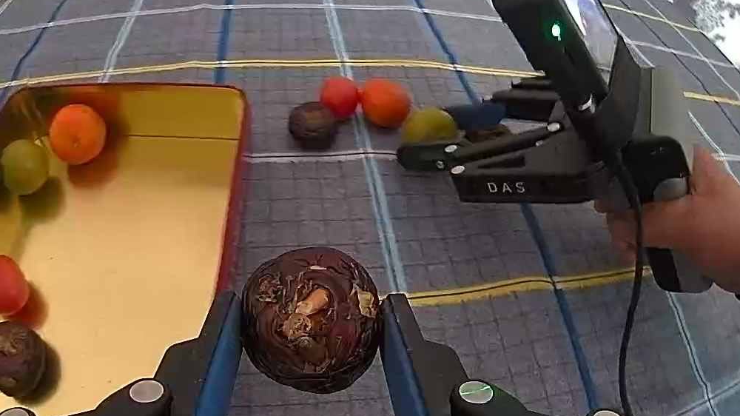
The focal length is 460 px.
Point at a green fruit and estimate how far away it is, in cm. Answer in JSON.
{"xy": [24, 161], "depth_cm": 25.1}
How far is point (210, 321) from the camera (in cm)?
9.9
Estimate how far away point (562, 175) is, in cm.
18.4
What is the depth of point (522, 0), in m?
0.162
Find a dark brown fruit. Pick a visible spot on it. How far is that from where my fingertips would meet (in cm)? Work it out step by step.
Where the fingertips would meet: at (307, 305), depth ≈ 13.1 cm
Dark brown fruit: at (312, 305), depth ≈ 10.3 cm
Ahead = object depth - fingertip depth = 10.3 - 13.1 = -2.8 cm
Right of the fingertips ≈ 0.1 cm
Down from the fingertips ≈ -0.7 cm
Distance = √(ahead² + right² + down²) = √((-2.8)² + 0.1² + (-0.7)²) = 2.9 cm
